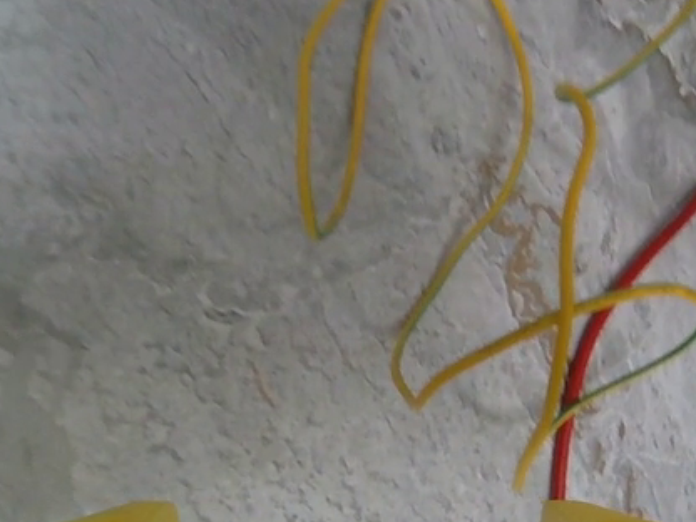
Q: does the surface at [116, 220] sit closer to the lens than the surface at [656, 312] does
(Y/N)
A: Y
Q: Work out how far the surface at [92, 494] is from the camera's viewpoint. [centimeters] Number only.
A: 11.9
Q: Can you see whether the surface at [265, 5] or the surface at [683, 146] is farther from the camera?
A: surface at [683, 146]
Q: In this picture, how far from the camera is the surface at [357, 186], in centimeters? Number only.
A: 13.6
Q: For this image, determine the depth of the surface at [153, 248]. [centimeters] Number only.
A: 12.1
